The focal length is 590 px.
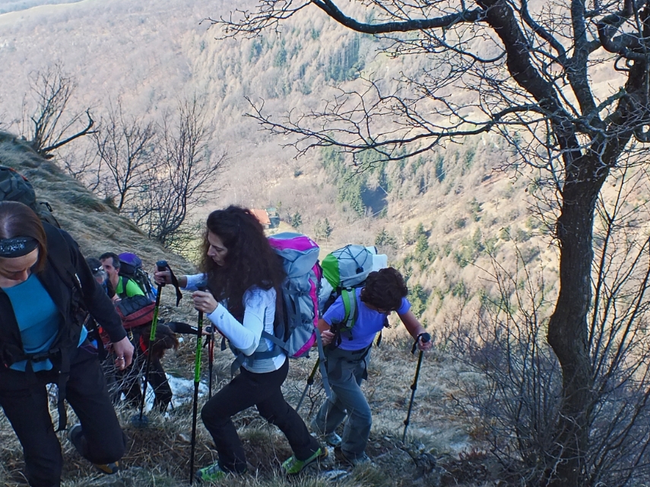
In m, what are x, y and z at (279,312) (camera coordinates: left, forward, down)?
(0.26, 3.28, 0.39)

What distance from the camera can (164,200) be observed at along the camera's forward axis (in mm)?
23964

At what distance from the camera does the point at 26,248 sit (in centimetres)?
230

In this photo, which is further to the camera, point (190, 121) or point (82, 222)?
point (190, 121)

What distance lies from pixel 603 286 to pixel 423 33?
2.18 metres

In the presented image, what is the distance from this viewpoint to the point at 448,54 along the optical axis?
4206mm

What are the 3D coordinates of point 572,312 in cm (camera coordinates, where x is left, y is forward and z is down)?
(-174, 435, 49)

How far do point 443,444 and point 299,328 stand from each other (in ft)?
12.7

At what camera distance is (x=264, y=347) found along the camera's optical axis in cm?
332

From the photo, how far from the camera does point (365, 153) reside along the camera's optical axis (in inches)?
195

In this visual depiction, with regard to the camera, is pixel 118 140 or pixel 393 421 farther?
pixel 118 140

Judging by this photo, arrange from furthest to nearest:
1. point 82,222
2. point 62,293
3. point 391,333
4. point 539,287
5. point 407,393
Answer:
1. point 391,333
2. point 82,222
3. point 407,393
4. point 539,287
5. point 62,293

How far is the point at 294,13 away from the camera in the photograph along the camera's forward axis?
461 cm

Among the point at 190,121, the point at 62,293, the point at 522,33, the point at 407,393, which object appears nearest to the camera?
the point at 62,293

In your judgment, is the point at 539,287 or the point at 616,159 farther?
the point at 539,287

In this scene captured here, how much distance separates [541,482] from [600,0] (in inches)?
136

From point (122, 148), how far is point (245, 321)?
26.3m

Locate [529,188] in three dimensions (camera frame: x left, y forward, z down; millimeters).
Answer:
(-1416, 4281, -379)

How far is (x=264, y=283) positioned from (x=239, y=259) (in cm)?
18

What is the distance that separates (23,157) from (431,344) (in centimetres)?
1990

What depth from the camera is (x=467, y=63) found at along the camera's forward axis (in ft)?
13.5

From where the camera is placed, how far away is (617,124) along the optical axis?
3.90 m

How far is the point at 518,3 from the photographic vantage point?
4155 mm
